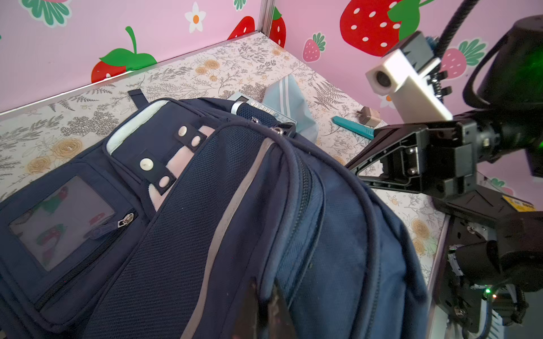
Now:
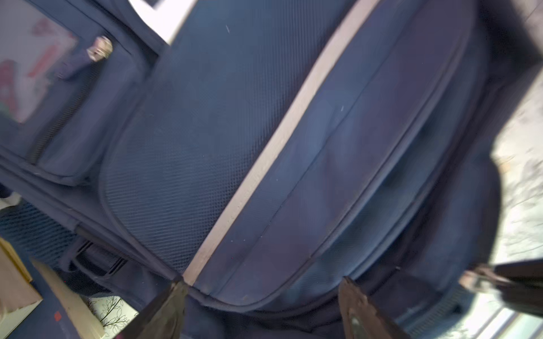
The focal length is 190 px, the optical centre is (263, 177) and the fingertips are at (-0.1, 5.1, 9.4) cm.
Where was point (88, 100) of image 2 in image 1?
[101, 257]
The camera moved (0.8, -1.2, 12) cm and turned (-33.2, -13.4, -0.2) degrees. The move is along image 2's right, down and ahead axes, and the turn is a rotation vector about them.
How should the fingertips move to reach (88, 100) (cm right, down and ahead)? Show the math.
In image 1: (101, 257)
Lens distortion: small
With the camera's turn undone = (101, 257) rotated by (33.2, 13.4, 0.2) degrees = (172, 139)
Disparity in x = 172 - 88 = 84 px
Pixels from centre = 172 - 263 = -91 px
Depth = (focal length * move right - pixels from centre * move ahead) / disparity = (190 * 0.8 - (-91) * 12) / 84 = (152 - (-1092)) / 84 = 1244 / 84 = 14.8 cm
Right of the camera: about -13.7 cm
Down from the camera: about -5.7 cm
From the fingertips = (right, down, depth) - fingertips = (-13.7, -5.7, 14.8) - (-0.1, 5.1, 9.4) = (-13.6, -10.8, 5.4) cm
Between the fingers? no
